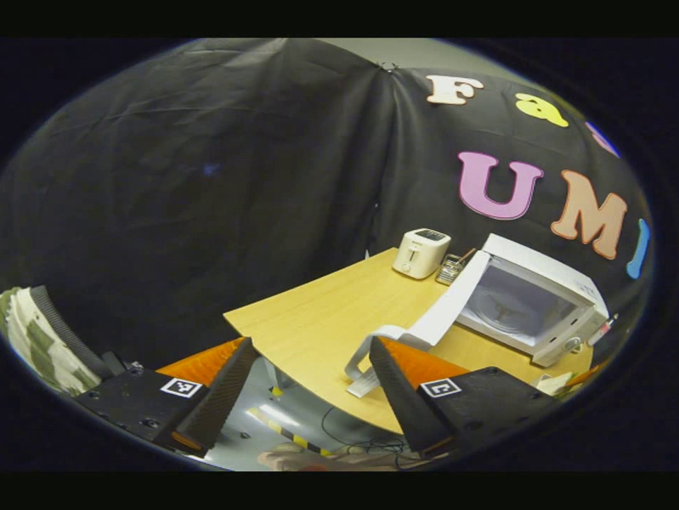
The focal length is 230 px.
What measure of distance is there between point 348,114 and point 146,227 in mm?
714

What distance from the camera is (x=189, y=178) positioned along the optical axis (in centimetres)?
39.8

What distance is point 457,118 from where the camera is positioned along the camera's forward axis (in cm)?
61.6

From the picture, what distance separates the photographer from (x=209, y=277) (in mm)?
533

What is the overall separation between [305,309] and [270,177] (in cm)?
39.3

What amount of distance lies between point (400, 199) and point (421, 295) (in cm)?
46.1

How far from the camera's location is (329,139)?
0.621m

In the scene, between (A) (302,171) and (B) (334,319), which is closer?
(B) (334,319)

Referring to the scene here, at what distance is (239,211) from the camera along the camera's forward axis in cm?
52.8

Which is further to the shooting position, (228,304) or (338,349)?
(228,304)

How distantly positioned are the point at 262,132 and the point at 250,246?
1.168 ft

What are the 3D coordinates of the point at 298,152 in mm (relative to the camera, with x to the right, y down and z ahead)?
(-108, -331, 574)

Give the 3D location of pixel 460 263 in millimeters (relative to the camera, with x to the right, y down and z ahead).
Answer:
(412, 32, 685)

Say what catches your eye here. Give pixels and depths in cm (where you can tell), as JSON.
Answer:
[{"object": "white handle", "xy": [395, 333]}, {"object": "toaster", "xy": [421, 252], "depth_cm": 64.3}, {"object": "small wire holder", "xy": [448, 269]}, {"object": "grey floor", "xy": [286, 418], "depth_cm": 59.6}]

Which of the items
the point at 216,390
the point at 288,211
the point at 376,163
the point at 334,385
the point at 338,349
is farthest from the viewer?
the point at 376,163

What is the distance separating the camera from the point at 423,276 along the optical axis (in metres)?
0.679

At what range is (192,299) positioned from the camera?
0.513m

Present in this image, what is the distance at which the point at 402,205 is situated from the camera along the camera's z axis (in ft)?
2.865
